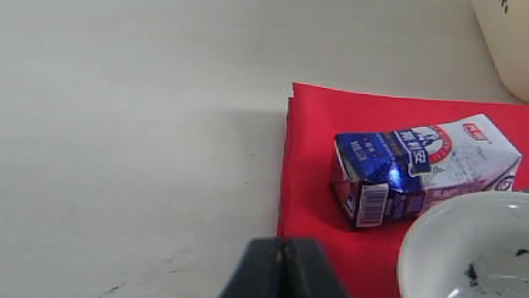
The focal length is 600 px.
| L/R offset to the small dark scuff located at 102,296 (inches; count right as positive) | -4 |
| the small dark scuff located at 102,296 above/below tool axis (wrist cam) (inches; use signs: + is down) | 5 |
